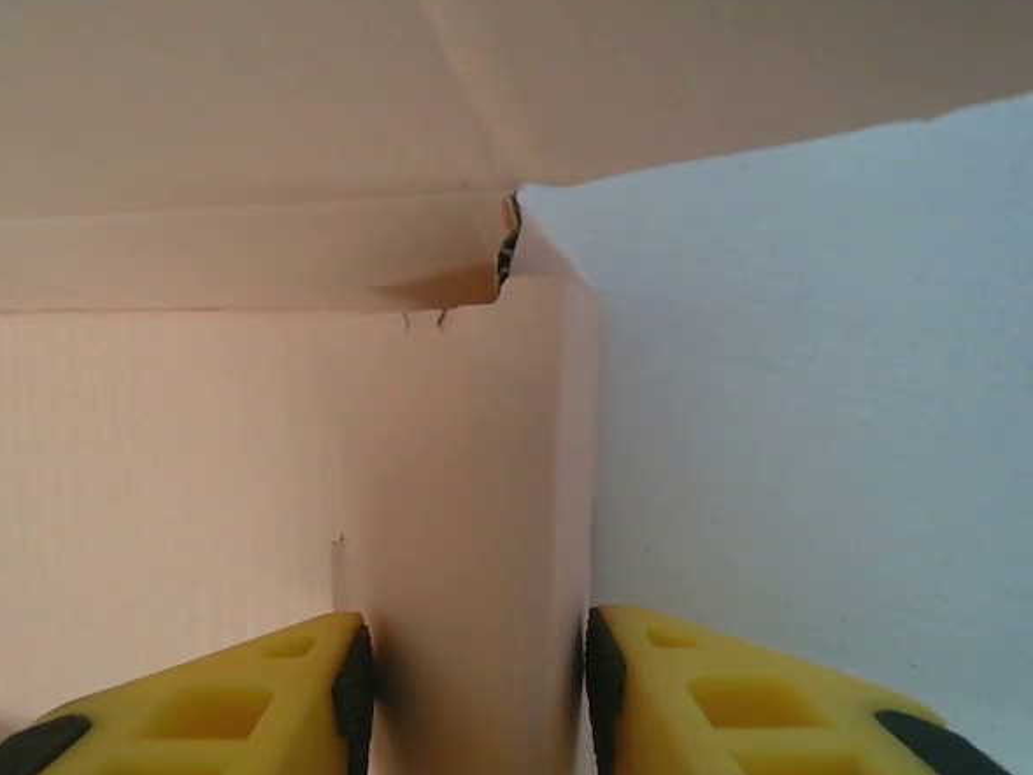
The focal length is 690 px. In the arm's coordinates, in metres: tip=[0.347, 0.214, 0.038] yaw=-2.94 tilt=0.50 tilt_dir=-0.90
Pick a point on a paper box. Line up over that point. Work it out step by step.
Paper box: pixel (209, 195)
Spot straight below the gripper: (482, 643)
Error right in the picture: about -0.050 m
Error up in the picture: about 0.067 m
Picture right, in the arm's axes = (cos(yaw), sin(yaw)) = (cos(-2.94), sin(-2.94)) = (-0.980, -0.200)
Picture up, in the arm's axes = (-sin(yaw), cos(yaw)) = (0.200, -0.980)
Move = error right * picture right + error up * picture up = -0.050 * (-0.980, -0.200) + 0.067 * (0.200, -0.980) = (0.062, -0.056) m
New position = tip + move = (0.347, 0.214) + (0.062, -0.056) = (0.409, 0.158) m
Distance to move = sqrt(0.062^2 + (-0.056)^2) = 0.084 m
Lined up before moving (within 0.02 m)? 0.084 >= 0.02, so no
